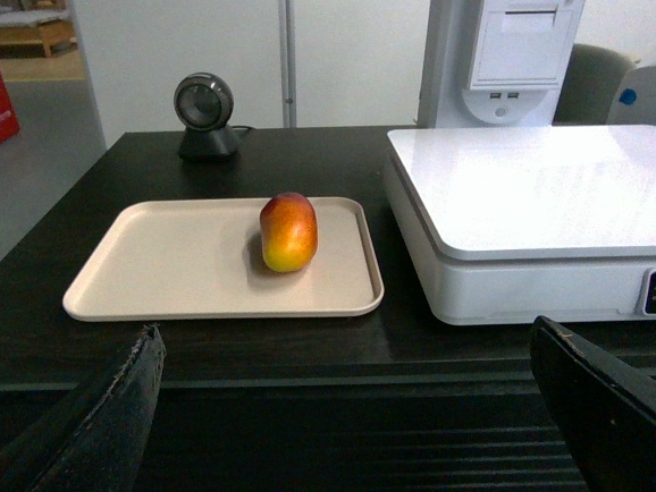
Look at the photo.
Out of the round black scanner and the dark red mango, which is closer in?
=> dark red mango
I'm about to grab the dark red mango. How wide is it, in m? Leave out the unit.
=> 0.058
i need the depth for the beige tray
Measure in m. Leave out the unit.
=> 0.479
